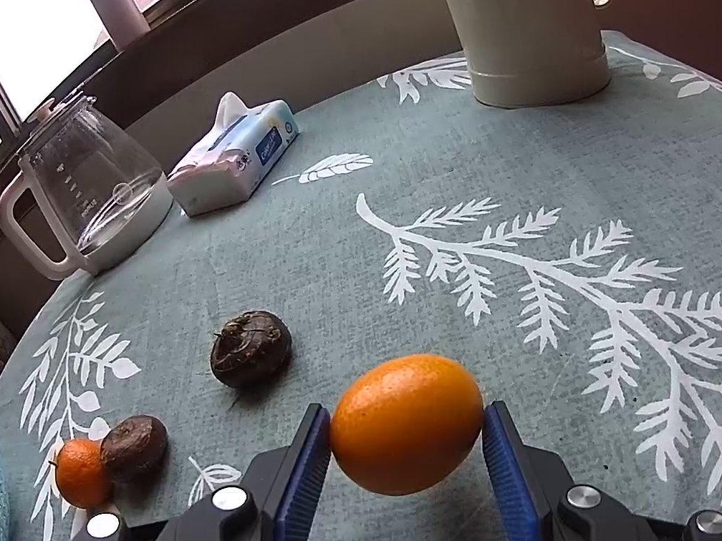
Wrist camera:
If the hand sits mid-frame, which side of it, right or left, has more room to spare because of the tissue pack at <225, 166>?
Answer:
Right.
Would the tissue pack take up less of the picture if it were relocated to the oval orange fruit at <82, 479>'s position?
Answer:
No.
Which side of the large orange at <408, 421> needs a block so the tissue pack can't slide sideways into it, right or left, from the camera's view?
Answer:
Left.
Making a collage where they overlap and the real depth order is kept, which of the oval orange fruit at <82, 479> or the tissue pack goes in front?
Answer:
The oval orange fruit.
To bring the large orange at <408, 421> into the middle of the view after focusing on the oval orange fruit at <82, 479>, should I tell the operator to pan left or right?
Answer:
Right.
